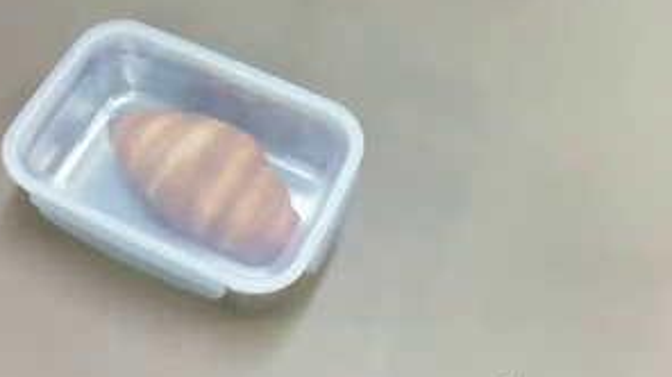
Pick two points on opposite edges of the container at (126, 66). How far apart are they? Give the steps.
Real size ≈ 19.7 cm
Edge pixels: (32, 100), (336, 227)
Size in the image = √((336 - 32)² + (227 - 100)²) = 329 px
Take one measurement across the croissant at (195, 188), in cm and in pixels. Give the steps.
Real size ≈ 7.1 cm
Edge pixels: (176, 228), (228, 124)
Size in the image = √((228 - 176)² + (228 - 124)²) = 116 px
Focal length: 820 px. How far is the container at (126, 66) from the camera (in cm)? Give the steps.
Distance from the camera = focal length × real size / size in the image = 820 × 19.7 / 329 = 49.1 cm
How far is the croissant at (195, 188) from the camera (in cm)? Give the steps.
Distance from the camera = focal length × real size / size in the image = 820 × 7.1 / 116 = 50.2 cm
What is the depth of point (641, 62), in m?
0.594
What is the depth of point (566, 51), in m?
0.593
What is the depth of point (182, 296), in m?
0.485
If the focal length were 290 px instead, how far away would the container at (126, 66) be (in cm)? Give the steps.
Distance from the camera = focal length × real size / size in the image = 290 × 19.7 / 329 = 17.4 cm
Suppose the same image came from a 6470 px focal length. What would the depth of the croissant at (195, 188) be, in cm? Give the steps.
Distance from the camera = focal length × real size / size in the image = 6470 × 7.1 / 116 = 396.0 cm
